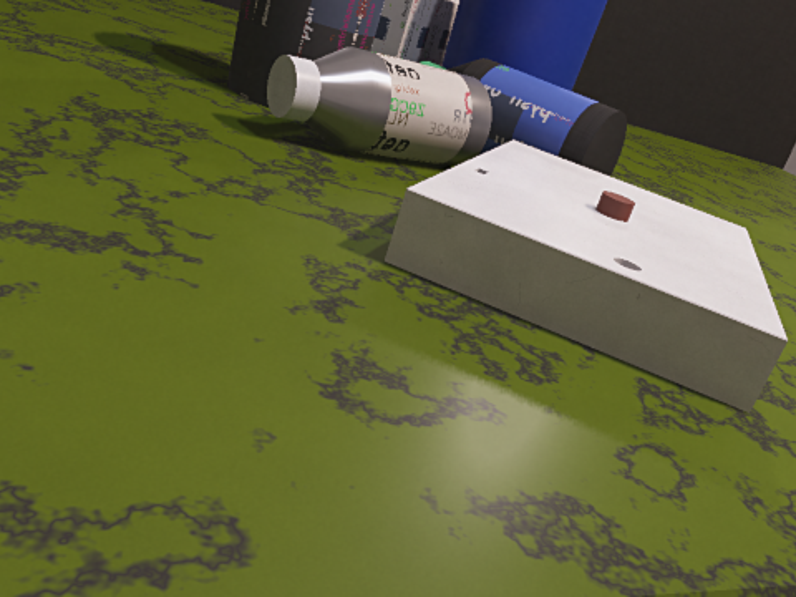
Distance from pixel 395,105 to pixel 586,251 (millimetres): 165 mm
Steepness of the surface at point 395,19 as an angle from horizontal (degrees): 90 degrees
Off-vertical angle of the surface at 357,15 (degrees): 1 degree
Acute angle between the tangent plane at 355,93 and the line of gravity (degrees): 18 degrees
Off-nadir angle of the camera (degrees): 68 degrees
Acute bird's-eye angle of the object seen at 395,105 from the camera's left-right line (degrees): 33 degrees
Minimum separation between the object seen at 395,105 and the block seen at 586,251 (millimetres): 13 mm
